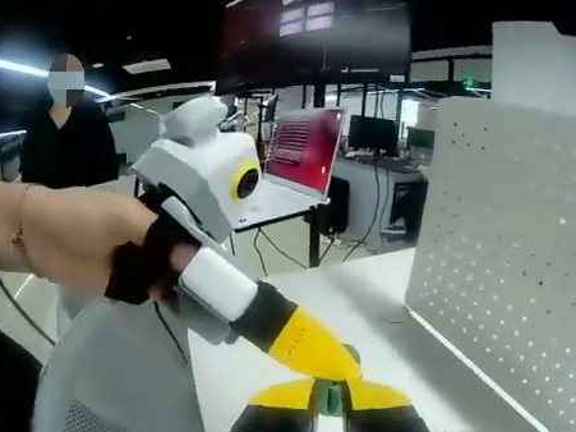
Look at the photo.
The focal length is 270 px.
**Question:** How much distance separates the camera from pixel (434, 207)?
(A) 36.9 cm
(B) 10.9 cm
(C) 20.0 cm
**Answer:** (A) 36.9 cm

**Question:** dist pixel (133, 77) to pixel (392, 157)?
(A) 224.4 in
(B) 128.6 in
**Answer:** (A) 224.4 in

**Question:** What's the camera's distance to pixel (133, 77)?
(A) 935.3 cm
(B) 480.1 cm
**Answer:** (B) 480.1 cm

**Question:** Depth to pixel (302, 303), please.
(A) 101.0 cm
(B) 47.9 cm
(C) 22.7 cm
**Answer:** (B) 47.9 cm

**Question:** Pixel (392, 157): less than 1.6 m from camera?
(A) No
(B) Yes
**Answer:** (A) No

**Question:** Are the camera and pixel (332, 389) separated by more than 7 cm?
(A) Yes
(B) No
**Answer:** (A) Yes

